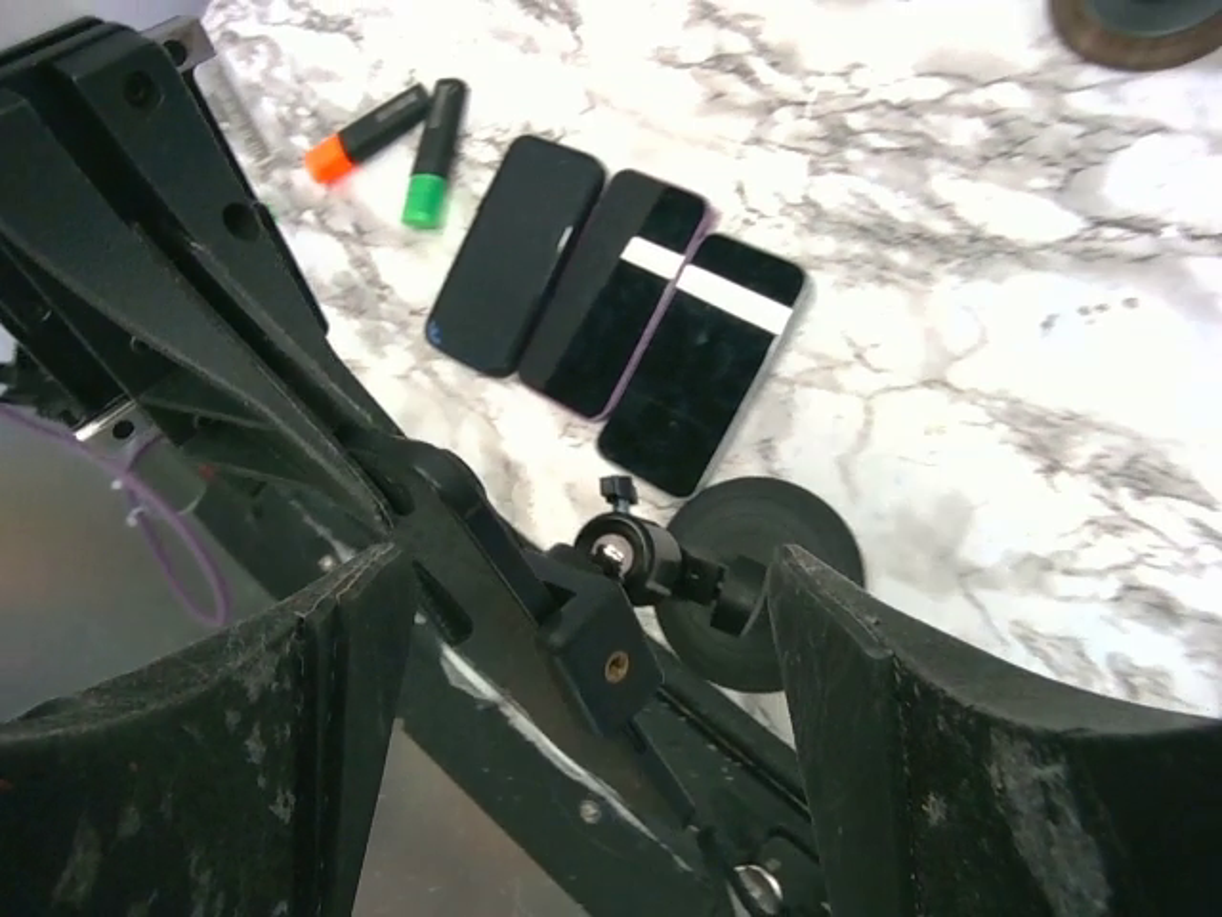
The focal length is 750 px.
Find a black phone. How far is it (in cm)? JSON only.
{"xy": [537, 205], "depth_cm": 47.2}
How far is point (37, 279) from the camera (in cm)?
17.1
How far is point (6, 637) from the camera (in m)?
0.612
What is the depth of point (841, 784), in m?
0.101
